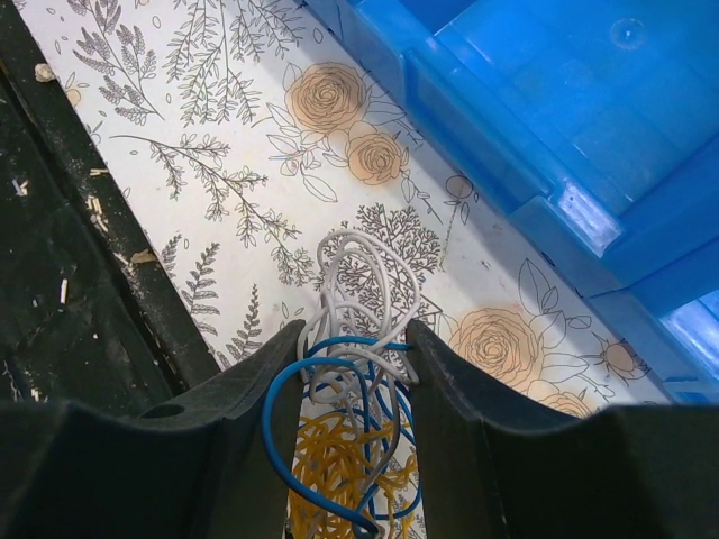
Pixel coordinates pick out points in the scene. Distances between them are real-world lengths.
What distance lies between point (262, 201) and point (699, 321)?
18.0 cm

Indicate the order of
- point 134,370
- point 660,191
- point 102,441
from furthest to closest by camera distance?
point 134,370
point 660,191
point 102,441

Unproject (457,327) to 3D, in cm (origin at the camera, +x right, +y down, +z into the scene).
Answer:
(4.4, 2.4, 19.7)

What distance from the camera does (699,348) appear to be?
136 mm

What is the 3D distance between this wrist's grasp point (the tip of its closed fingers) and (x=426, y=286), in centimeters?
6.2

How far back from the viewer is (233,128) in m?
0.222

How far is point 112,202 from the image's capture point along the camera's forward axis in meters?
0.238

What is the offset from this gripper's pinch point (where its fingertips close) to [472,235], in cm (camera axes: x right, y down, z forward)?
(5.3, -3.7, 5.4)

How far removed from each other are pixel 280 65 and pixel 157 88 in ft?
0.217

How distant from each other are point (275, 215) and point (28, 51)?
0.615ft

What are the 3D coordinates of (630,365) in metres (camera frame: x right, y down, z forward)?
(0.117, 0.039, 0.188)

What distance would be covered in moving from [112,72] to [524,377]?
0.258 m

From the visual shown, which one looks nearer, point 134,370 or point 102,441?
point 102,441

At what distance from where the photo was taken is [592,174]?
20.1cm

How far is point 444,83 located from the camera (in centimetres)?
15.9

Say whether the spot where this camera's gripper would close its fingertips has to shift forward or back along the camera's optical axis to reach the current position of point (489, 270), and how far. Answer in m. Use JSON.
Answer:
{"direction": "forward", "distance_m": 0.051}

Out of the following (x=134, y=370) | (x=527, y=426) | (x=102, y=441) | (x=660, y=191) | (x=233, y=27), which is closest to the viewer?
(x=102, y=441)

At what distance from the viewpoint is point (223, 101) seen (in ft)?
0.739

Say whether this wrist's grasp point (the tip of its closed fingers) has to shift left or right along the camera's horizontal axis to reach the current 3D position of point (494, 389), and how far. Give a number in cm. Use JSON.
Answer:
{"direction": "right", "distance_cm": 2.8}

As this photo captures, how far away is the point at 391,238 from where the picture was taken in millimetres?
206

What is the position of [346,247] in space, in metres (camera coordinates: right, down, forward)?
(-0.006, -0.013, 0.206)

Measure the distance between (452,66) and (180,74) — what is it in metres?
0.150

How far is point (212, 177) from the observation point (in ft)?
0.717

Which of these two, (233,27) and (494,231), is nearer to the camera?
(494,231)

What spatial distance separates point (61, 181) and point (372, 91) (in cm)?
17.3

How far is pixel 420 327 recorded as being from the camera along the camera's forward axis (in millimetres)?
133

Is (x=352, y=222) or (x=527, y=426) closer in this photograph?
(x=527, y=426)
